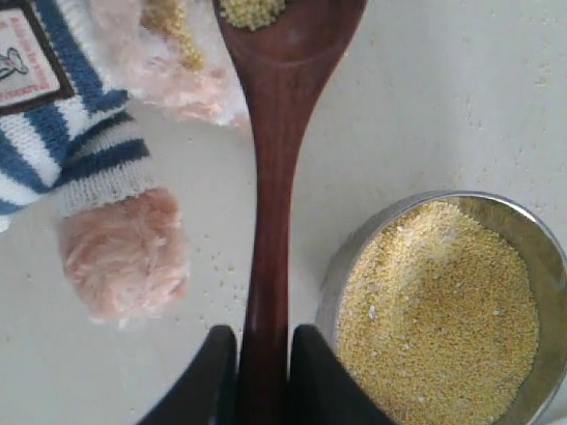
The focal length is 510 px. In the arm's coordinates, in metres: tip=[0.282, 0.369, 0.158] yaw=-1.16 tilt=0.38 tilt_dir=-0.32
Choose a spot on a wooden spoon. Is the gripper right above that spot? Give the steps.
Wooden spoon: pixel (285, 61)
Where the gripper would land: (263, 362)
Gap right in the picture ~ 0.003 m
Gap up in the picture ~ 0.070 m
Picture right, in the arm's axes = (cos(yaw), sin(yaw)) = (cos(-1.16), sin(-1.16)) = (0.399, -0.917)
Picture up, in the arm's axes = (-sin(yaw), cos(yaw)) = (0.917, 0.399)
Move = gap right * picture right + gap up * picture up = 0.003 * (0.399, -0.917) + 0.070 * (0.917, 0.399) = (0.065, 0.025) m
Target = tip + move = (0.282, 0.369) + (0.065, 0.025) = (0.347, 0.394) m
Length of the move = sqrt(0.065**2 + 0.025**2) = 0.070 m
Lined up (within 0.02 m)? 0.070 >= 0.02, so no
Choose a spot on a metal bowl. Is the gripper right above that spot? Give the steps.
Metal bowl: pixel (498, 213)
Where the gripper would land: (263, 362)
Gap right in the picture ~ 0.154 m
Gap up in the picture ~ 0.030 m
Picture right, in the arm's axes = (cos(yaw), sin(yaw)) = (cos(-1.16), sin(-1.16)) = (0.399, -0.917)
Picture up, in the arm's axes = (-sin(yaw), cos(yaw)) = (0.917, 0.399)
Move = gap right * picture right + gap up * picture up = 0.154 * (0.399, -0.917) + 0.030 * (0.917, 0.399) = (0.089, -0.129) m
Target = tip + move = (0.282, 0.369) + (0.089, -0.129) = (0.371, 0.240) m
Length of the move = sqrt(0.089**2 + (-0.129)**2) = 0.157 m
Lined up (within 0.02 m)? 0.157 >= 0.02, so no
